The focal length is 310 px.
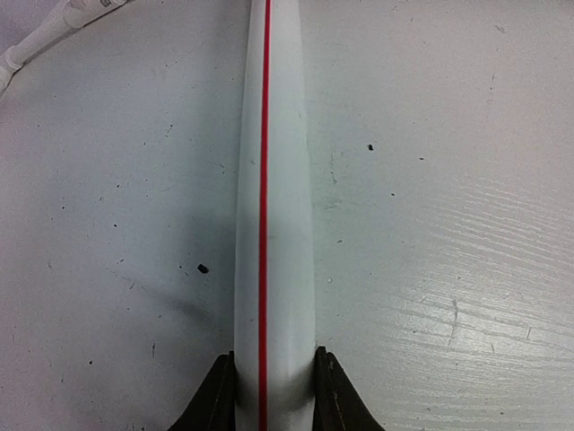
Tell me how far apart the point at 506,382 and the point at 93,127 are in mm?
246

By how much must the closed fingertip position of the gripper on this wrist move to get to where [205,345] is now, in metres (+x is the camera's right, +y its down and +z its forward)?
(-0.028, 0.000, 0.013)

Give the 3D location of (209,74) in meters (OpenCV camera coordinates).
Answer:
(-0.038, -0.072, 0.151)

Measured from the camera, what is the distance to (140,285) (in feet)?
0.40

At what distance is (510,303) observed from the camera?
3.27 inches

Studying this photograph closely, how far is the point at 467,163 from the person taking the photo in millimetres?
102

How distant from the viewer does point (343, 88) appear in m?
0.13

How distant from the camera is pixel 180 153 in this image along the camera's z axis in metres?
0.14

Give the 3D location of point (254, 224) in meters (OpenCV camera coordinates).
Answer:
(-0.009, 0.005, 0.104)

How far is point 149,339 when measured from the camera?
11.3cm

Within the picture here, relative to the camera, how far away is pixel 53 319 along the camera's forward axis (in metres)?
0.13

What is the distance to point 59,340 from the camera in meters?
0.12

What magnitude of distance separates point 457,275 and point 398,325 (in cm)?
2.7

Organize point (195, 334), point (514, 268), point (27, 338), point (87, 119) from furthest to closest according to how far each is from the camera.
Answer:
point (87, 119)
point (27, 338)
point (195, 334)
point (514, 268)

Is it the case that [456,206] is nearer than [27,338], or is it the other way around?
[456,206]

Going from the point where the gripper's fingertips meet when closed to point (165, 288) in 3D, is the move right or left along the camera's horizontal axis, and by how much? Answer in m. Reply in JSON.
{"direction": "left", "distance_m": 0.048}

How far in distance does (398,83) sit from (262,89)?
61 millimetres

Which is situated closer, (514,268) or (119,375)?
(514,268)

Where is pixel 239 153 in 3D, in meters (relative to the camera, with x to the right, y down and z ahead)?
(-0.017, -0.024, 0.129)

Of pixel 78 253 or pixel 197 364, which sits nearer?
pixel 197 364

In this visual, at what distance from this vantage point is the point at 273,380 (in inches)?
3.19

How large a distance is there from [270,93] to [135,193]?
0.260 feet

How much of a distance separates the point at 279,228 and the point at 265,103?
0.179 feet

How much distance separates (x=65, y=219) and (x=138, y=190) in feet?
0.19

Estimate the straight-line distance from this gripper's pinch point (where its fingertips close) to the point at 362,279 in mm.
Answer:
40

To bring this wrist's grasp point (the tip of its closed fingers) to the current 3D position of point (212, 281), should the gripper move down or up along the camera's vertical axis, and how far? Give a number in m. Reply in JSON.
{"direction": "up", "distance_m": 0.024}

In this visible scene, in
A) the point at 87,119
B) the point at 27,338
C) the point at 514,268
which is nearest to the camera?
the point at 514,268
